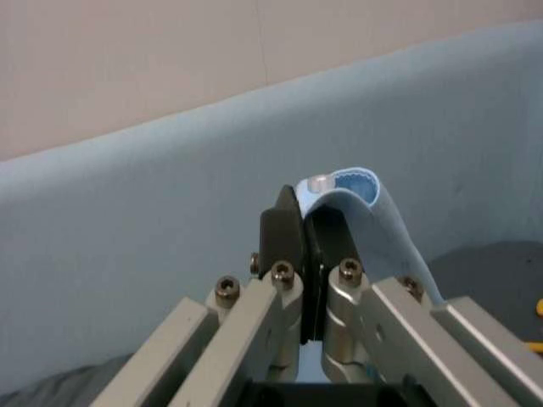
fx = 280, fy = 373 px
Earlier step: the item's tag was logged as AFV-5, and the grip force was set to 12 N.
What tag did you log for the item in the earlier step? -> The item's tag was logged as AFV-5.
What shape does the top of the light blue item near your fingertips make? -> A curved, folded-over loop
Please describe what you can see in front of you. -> My gripper is holding a light blue, flexible item with a small silvery round piece on it. Behind it is a grey-blue, fabric-like surface, with a beige wall above. There is a dark grey area on the right, with a bit of yellow at the edge of the view.
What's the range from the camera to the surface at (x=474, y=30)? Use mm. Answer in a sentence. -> The surface at (x=474, y=30) sits 614 millimeters from the camera.
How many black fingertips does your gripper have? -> Two
